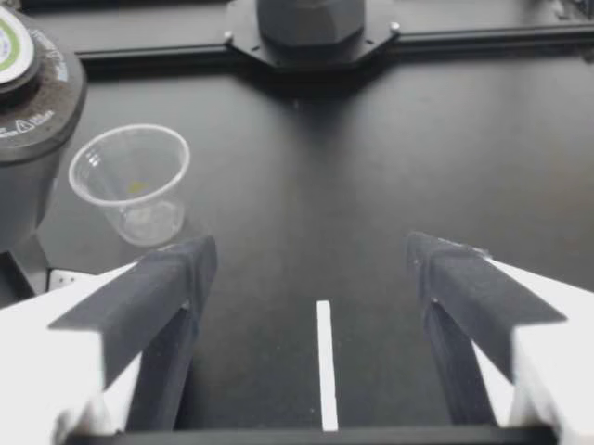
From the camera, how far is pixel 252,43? roughly 63.6 cm
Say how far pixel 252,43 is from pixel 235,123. roughly 10.9 cm
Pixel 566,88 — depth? roughly 60.5 cm
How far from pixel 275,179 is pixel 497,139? roughly 21.3 cm
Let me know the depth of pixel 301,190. roughly 52.2 cm
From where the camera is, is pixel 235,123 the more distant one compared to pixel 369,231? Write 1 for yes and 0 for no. 1
